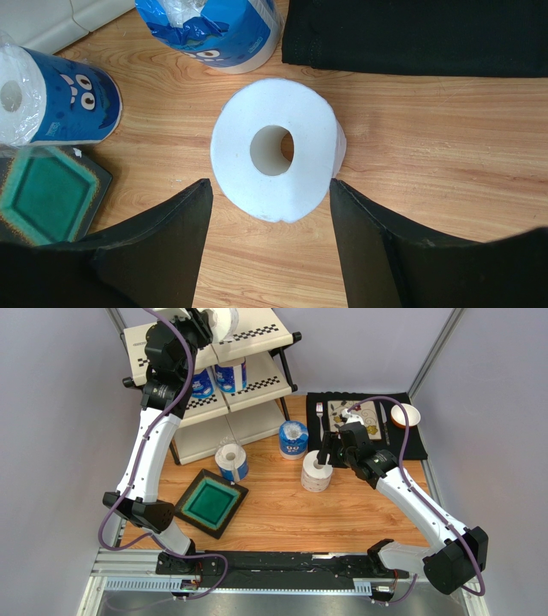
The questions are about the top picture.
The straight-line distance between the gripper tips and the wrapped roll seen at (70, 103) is 29.5 centimeters.
